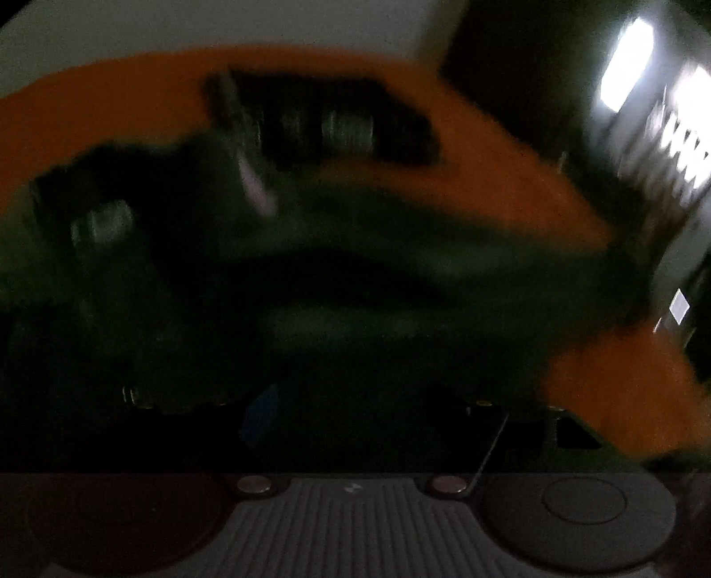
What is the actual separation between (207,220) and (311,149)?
0.546ft

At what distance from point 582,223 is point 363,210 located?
43.8 centimetres

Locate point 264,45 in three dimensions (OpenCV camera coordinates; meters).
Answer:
(-0.228, -0.665, 0.626)

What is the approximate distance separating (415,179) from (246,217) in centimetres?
22.2

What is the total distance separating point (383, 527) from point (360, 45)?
1.087 meters

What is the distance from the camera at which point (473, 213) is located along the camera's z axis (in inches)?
13.99

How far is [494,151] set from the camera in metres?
0.498

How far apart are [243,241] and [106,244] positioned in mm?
106

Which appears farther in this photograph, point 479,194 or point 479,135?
point 479,135

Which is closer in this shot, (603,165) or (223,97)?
(223,97)

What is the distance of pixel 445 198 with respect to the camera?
0.355 metres

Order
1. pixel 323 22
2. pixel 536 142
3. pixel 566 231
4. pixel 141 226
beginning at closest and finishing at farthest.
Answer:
pixel 141 226 < pixel 566 231 < pixel 323 22 < pixel 536 142

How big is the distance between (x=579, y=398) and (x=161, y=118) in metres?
0.556

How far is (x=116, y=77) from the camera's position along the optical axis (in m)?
0.365

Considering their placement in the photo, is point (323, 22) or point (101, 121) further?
point (323, 22)

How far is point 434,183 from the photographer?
367 mm

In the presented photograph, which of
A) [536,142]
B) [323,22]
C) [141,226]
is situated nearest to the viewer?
[141,226]

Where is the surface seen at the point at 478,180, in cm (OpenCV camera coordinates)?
(17.2, -17.4, 41.1)

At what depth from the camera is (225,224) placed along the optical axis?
203mm

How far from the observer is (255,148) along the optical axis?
292 mm

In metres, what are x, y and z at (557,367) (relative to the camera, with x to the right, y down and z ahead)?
(0.188, 0.056, 0.261)

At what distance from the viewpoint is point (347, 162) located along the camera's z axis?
1.083 ft

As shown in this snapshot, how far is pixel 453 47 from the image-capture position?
886mm
